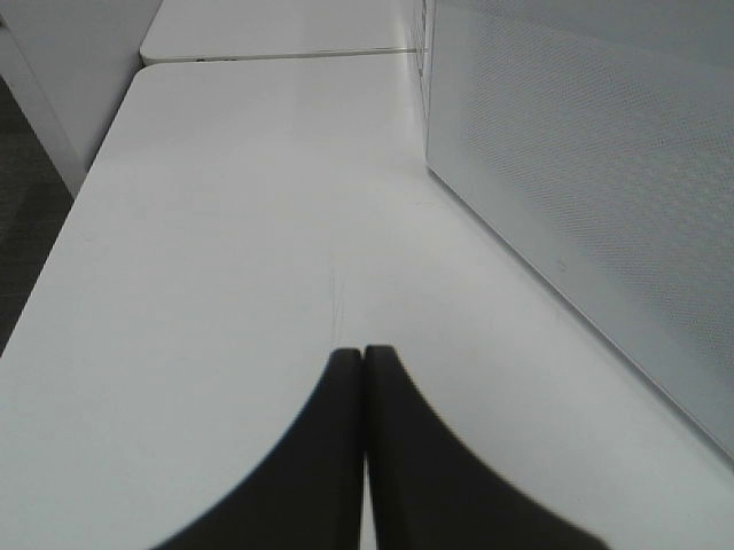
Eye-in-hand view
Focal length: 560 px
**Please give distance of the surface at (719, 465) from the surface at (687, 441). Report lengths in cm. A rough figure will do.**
2

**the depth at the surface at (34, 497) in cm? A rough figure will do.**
35

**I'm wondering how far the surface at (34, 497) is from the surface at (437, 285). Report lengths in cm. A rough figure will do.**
30

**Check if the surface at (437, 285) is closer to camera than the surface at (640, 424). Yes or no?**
no

